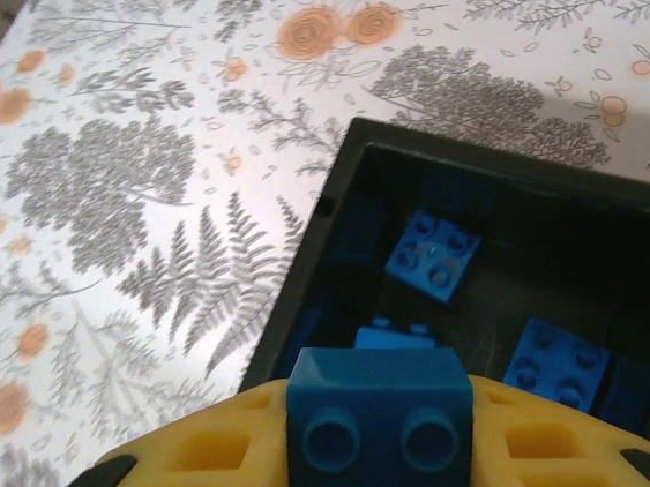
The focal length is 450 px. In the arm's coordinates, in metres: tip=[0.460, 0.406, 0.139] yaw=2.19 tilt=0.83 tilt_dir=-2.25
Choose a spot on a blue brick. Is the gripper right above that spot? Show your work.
Blue brick: pixel (381, 417)
Where the gripper would land: (376, 401)
Error right in the image ≈ 0.007 m
Error up in the image ≈ -0.002 m
Image right, in the arm's axes = (cos(yaw), sin(yaw)) = (cos(2.19), sin(2.19)) = (-0.580, 0.814)
Image up, in the arm's axes = (-sin(yaw), cos(yaw)) = (-0.814, -0.580)
Move = error right · image right + error up · image up = 0.007 · (-0.580, 0.814) + (-0.002) · (-0.814, -0.580) = (-0.002, 0.007) m
New position = tip + move = (0.460, 0.406) + (-0.002, 0.007) = (0.458, 0.413) m
Distance to move = √((-0.002)² + 0.007²) = 0.007 m
Lined up (within 0.02 m)? 0.007 < 0.02, so yes
